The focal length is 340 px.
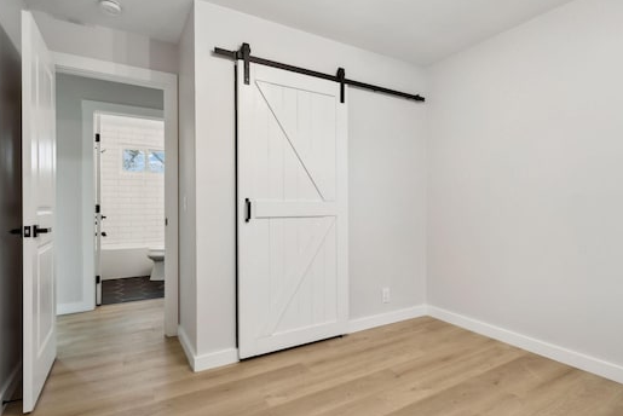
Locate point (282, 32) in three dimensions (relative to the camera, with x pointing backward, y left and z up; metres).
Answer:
(-2.63, 0.23, 1.40)

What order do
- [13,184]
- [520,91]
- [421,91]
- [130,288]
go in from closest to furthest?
1. [13,184]
2. [520,91]
3. [421,91]
4. [130,288]

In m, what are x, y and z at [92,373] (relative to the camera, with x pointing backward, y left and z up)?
(-2.32, 1.45, -1.09)

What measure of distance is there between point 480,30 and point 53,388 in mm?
3957

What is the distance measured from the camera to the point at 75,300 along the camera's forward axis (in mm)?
3599

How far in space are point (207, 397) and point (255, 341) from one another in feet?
1.78

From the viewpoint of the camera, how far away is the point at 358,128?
3062mm

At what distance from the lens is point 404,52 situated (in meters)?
3.13

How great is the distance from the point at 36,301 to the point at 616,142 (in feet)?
12.0

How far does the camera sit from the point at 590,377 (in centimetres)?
220

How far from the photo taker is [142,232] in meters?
5.93

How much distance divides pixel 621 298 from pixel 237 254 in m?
2.51

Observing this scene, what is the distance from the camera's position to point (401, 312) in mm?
3320

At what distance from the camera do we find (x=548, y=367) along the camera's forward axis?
7.71ft

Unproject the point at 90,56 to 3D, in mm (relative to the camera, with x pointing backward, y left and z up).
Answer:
(-2617, 1726, 1190)

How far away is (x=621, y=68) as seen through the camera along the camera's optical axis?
208 centimetres

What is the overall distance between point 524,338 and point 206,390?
7.70 ft

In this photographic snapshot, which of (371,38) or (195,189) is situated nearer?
(195,189)

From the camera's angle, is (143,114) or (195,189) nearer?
(195,189)

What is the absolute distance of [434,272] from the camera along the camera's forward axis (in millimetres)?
3405

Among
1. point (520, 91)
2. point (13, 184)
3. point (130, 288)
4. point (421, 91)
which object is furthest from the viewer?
point (130, 288)

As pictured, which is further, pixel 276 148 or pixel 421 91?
pixel 421 91

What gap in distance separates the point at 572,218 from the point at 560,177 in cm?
30
